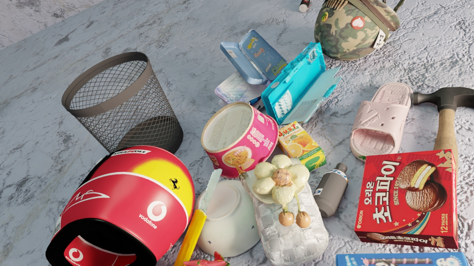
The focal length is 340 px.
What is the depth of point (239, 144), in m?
0.713
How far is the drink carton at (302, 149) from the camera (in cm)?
71.9
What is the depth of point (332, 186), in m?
0.591
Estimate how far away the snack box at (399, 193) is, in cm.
54.3
